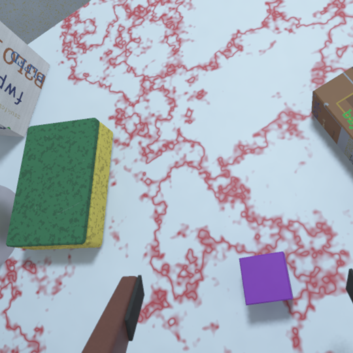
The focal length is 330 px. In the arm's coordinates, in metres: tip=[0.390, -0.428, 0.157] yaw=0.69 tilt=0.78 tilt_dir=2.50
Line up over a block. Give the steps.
Block: at (265, 278)
Where the gripper would land if lowered straight down: (260, 282)
Gap right in the picture ~ 0.004 m
Gap up in the picture ~ 0.002 m
Picture right, in the arm's axes = (cos(yaw), sin(yaw)) = (cos(0.69), sin(0.69)) = (0.771, 0.637)
Picture up, in the arm's axes = (-sin(yaw), cos(yaw)) = (-0.637, 0.771)
Move = gap right * picture right + gap up * picture up = 0.004 * (0.771, 0.637) + 0.002 * (-0.637, 0.771) = (0.002, 0.004) m
Goal = tip + move = (0.390, -0.428) + (0.002, 0.004) = (0.392, -0.424) m
Length of the move = sqrt(0.002**2 + 0.004**2) = 0.004 m
Lined up before the move (within 0.02 m)? 0.004 < 0.02, so yes
